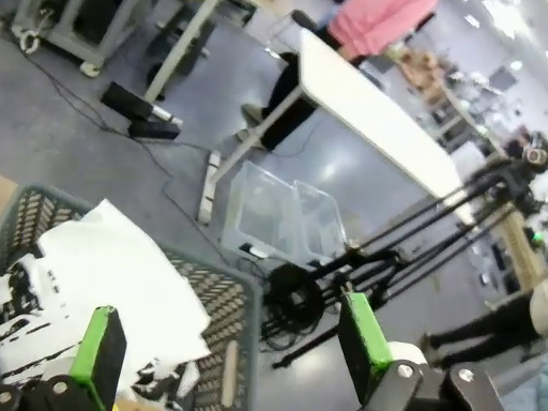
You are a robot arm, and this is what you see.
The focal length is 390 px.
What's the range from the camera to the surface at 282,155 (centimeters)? approximately 271.4 centimeters
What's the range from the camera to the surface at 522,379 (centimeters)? approximately 162.0 centimeters
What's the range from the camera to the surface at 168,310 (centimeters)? approximately 37.3 centimeters
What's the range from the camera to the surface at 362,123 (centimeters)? approximately 144.7 centimeters
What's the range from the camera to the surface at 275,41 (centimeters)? approximately 395.1 centimeters
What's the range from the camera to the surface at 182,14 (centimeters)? approximately 251.9 centimeters
